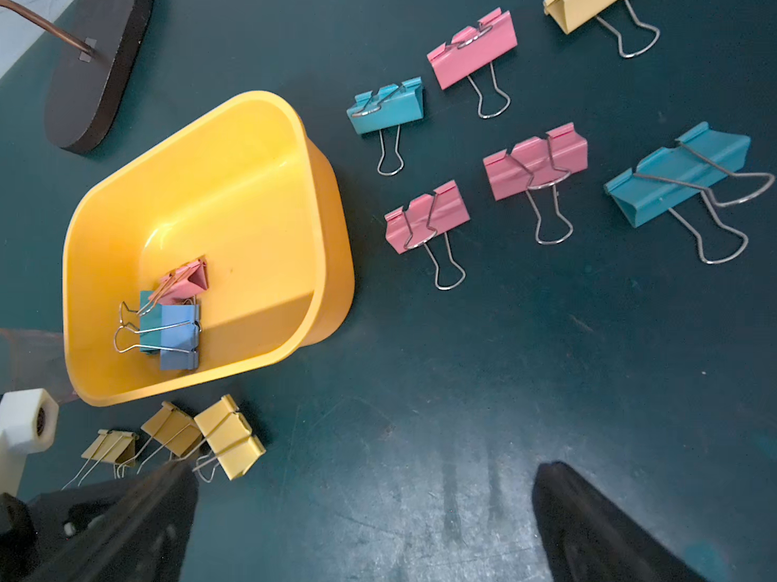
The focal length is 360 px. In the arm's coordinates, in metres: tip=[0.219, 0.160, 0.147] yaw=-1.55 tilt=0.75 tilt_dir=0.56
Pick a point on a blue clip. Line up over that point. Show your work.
Blue clip: at (394, 107)
Spot straight below the gripper: (454, 406)
Offset right in the picture ≈ -0.032 m
Offset up in the picture ≈ 0.186 m
Picture right, in the arm's axes = (cos(yaw), sin(yaw)) = (cos(-1.55), sin(-1.55)) = (0.021, -1.000)
Picture up, in the arm's axes = (-sin(yaw), cos(yaw)) = (1.000, 0.021)
Move = offset right · picture right + offset up · picture up = -0.032 · (0.021, -1.000) + 0.186 · (1.000, 0.021) = (0.185, 0.036) m
Goal = tip + move = (0.219, 0.160) + (0.185, 0.036) = (0.404, 0.196) m
Distance to move = √(0.185² + 0.036²) = 0.188 m
Already lined up (within 0.02 m)? 0.188 ≥ 0.02, so no
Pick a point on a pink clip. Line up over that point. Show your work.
Pink clip: at (479, 45)
Spot straight below the gripper: (454, 406)
Offset right in the picture ≈ 0.024 m
Offset up in the picture ≈ 0.214 m
Picture right, in the arm's axes = (cos(yaw), sin(yaw)) = (cos(-1.55), sin(-1.55)) = (0.021, -1.000)
Picture up, in the arm's axes = (-sin(yaw), cos(yaw)) = (1.000, 0.021)
Move = offset right · picture right + offset up · picture up = 0.024 · (0.021, -1.000) + 0.214 · (1.000, 0.021) = (0.215, -0.020) m
Goal = tip + move = (0.219, 0.160) + (0.215, -0.020) = (0.434, 0.140) m
Distance to move = √(0.215² + (-0.020)²) = 0.216 m
Already lined up (within 0.02 m)? 0.216 ≥ 0.02, so no
